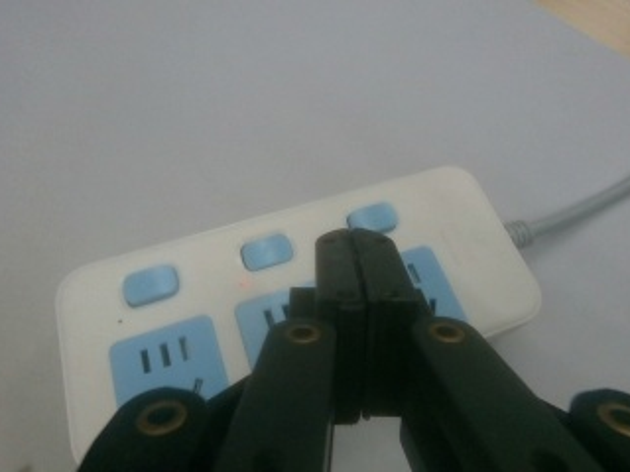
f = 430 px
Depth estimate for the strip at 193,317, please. About 0.144 m
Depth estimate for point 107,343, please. About 0.139 m
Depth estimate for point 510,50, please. About 0.259 m
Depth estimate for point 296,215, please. About 0.165 m
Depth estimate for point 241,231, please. About 0.161 m
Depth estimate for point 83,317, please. About 0.142 m
